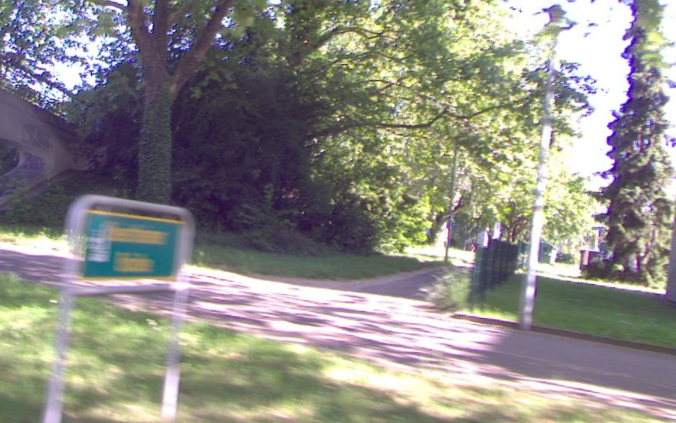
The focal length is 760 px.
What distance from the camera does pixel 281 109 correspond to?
25795 mm

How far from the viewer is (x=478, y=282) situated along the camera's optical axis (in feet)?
45.0

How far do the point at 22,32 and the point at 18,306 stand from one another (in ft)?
85.5

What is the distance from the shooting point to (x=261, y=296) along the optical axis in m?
12.1

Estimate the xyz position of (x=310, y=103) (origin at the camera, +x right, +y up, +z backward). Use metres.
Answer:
(-1.04, 3.66, -27.19)

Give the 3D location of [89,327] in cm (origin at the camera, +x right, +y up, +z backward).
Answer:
(-237, -107, -698)

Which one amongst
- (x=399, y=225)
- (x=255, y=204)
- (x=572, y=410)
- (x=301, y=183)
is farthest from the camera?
(x=399, y=225)

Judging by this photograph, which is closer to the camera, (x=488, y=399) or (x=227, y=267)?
(x=488, y=399)

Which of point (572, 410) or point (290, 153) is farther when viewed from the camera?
point (290, 153)

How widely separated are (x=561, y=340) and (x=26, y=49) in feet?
85.6

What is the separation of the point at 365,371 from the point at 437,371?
0.80 m

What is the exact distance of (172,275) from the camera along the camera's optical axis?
4.72 metres

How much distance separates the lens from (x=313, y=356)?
24.2 ft

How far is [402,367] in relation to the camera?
7691 millimetres

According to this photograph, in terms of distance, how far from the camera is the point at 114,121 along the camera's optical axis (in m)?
26.8

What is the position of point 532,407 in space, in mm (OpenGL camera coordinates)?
(1510, -1521, -6516)

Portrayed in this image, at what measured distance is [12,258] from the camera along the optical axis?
1273cm

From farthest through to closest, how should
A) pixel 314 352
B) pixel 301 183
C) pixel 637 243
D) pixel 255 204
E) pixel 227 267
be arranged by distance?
pixel 637 243 → pixel 301 183 → pixel 255 204 → pixel 227 267 → pixel 314 352

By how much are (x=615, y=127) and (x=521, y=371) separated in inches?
1058

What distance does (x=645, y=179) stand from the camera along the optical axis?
31838mm

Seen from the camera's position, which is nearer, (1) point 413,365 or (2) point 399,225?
(1) point 413,365

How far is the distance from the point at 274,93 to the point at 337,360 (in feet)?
65.2

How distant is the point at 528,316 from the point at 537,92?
16337 mm
